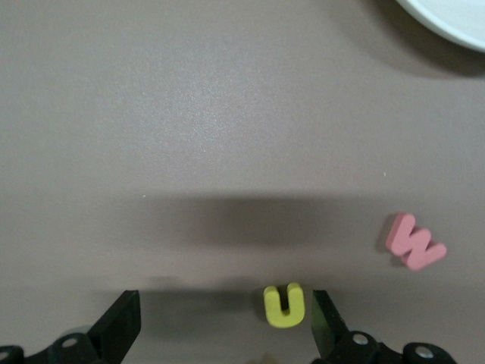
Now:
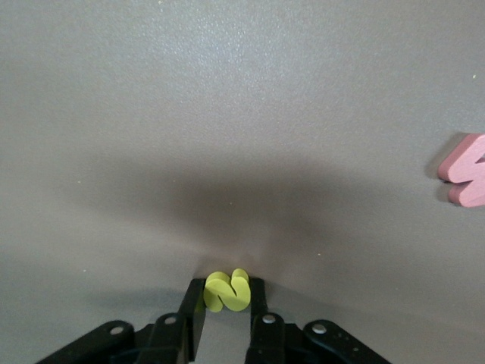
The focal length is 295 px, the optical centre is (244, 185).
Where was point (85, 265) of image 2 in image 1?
out of view
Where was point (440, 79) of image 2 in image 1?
[361, 182]
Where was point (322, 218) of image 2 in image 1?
[310, 306]
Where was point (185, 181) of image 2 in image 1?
[197, 310]
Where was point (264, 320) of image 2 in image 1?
on the gripper
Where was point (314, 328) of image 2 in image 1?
on the gripper
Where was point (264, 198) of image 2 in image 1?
[260, 305]
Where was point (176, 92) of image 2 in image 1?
[173, 249]
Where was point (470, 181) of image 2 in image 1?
[411, 251]
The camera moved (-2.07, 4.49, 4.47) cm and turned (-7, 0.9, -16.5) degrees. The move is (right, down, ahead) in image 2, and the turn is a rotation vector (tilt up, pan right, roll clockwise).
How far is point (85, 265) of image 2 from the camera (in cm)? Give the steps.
Same point in image 1: out of view, so can't triangulate
Estimated depth: about 15.2 cm
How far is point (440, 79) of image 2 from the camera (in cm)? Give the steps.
Same point in image 1: (361, 182)
Lens distortion: small
With the camera's turn undone = (361, 182) rotated by (7, -0.9, 16.5) degrees = (357, 179)
Disparity in y = 179 - 79 = 100 px
Pixels from centre = 179 - 185 = -6 px
Depth = (focal length * move down - pixels from centre * move ahead) / disparity = (295 * 4.49 - (-6) * 4.47) / 100 = (1324.55 - (-26.82)) / 100 = 1351.37 / 100 = 13.5 cm
